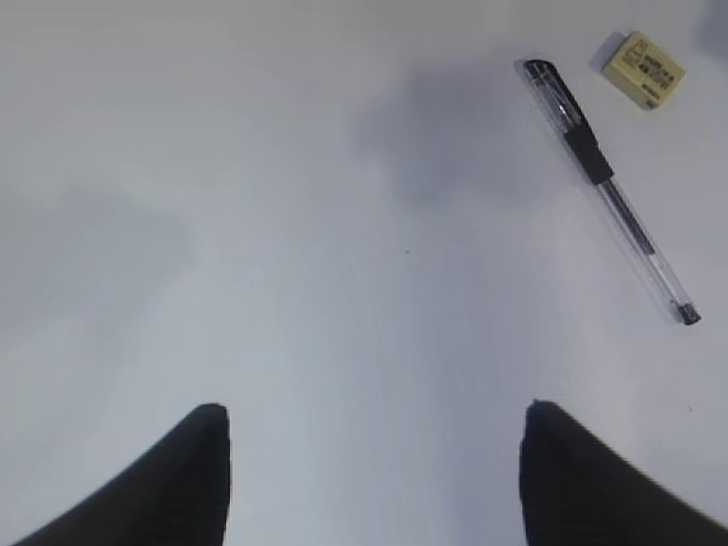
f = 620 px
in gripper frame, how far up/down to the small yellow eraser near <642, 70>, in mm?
Go 60 millimetres up.
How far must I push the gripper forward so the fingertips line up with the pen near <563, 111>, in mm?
212 millimetres along the approach axis.
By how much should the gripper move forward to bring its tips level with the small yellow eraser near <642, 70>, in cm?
21.6 centimetres ahead.
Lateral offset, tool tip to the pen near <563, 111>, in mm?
Close to 92 millimetres right.
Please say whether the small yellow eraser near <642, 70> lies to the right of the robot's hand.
yep
